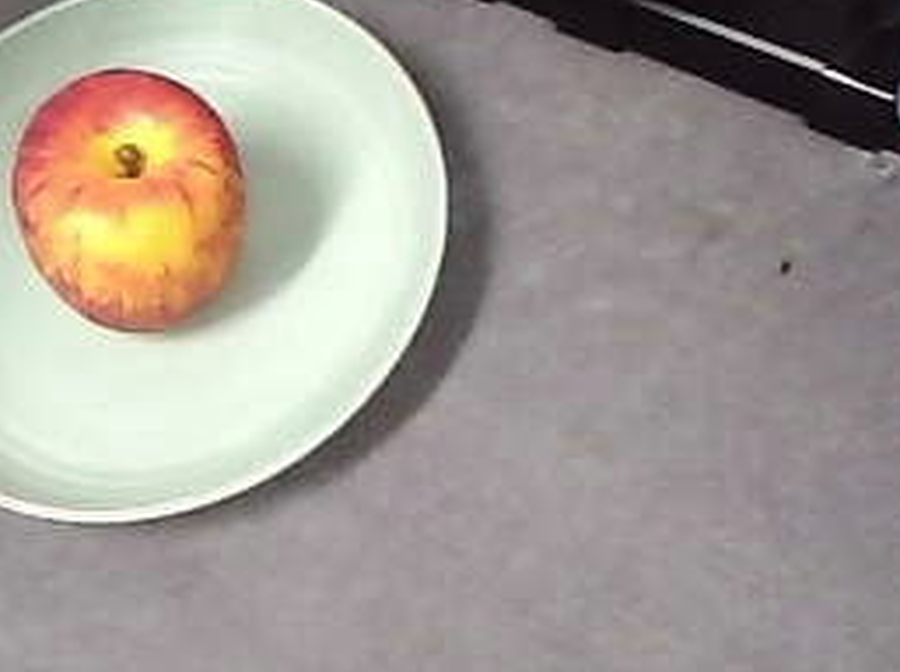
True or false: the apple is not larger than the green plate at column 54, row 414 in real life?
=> true
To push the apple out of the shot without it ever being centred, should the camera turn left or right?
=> right
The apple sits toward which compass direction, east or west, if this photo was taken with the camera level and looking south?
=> east
